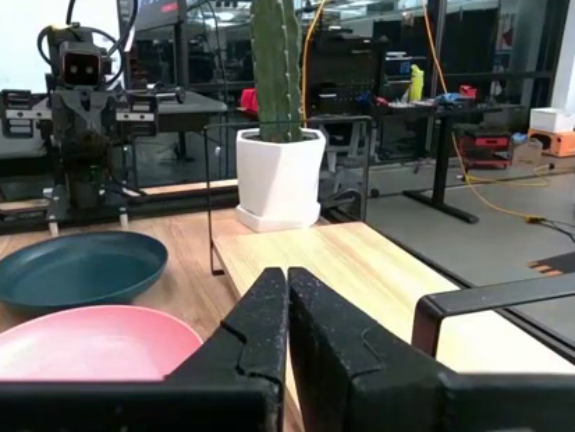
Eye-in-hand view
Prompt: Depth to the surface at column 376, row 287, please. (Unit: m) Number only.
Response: 0.45

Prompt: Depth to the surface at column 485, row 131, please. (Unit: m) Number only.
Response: 4.46

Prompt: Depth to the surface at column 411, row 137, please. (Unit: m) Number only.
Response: 4.17

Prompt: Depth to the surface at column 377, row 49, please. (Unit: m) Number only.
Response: 2.47

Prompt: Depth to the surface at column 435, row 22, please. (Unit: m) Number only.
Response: 3.93

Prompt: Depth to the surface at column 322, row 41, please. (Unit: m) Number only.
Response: 2.29

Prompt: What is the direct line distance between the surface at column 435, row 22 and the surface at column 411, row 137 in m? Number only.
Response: 0.97

